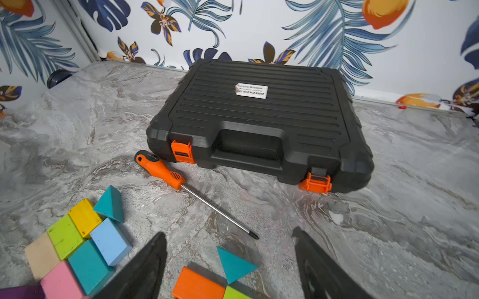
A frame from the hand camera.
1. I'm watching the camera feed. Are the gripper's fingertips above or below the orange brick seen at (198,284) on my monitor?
above
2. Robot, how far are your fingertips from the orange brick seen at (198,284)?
161 mm
